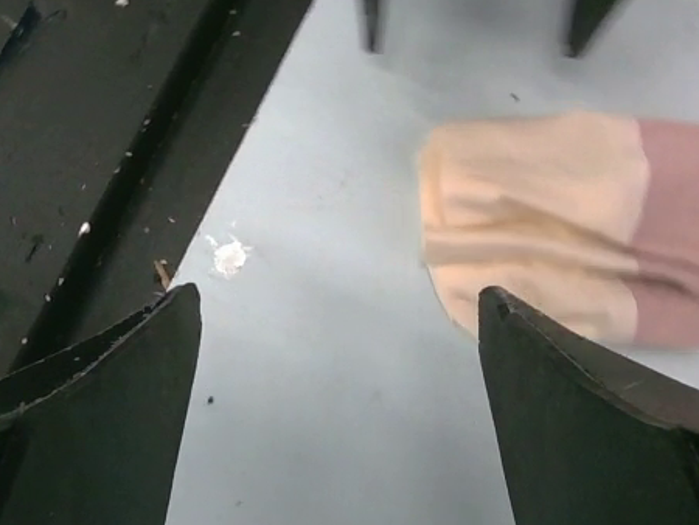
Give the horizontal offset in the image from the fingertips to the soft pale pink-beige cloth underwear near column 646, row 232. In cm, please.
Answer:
11.2 centimetres right
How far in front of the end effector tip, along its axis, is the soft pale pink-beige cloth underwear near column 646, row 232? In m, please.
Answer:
0.057 metres
